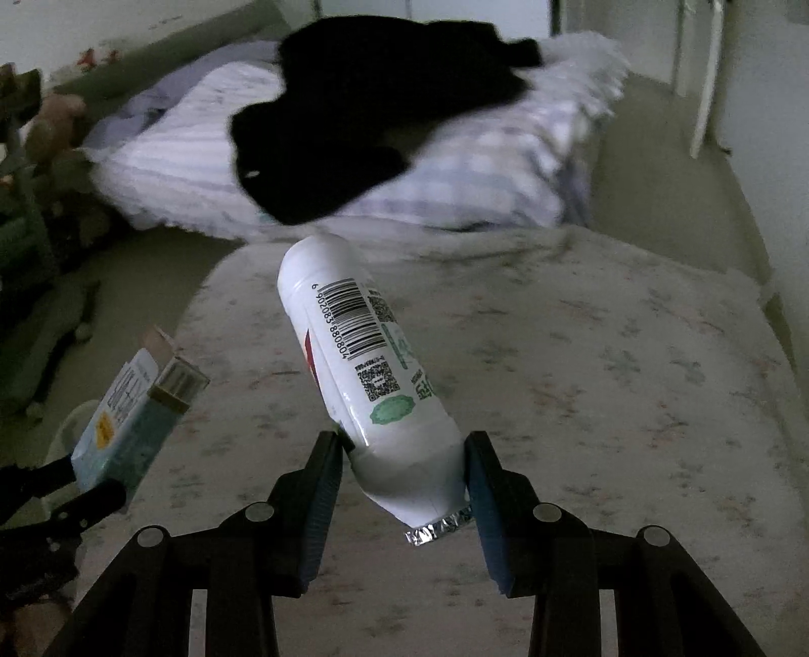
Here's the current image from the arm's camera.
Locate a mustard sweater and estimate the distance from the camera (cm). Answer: mustard sweater not visible
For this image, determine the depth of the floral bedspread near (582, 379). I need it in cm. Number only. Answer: 28
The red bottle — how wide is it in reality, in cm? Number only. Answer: can't see any red bottle
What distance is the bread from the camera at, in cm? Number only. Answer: not in this picture
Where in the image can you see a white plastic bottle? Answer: (364, 364)
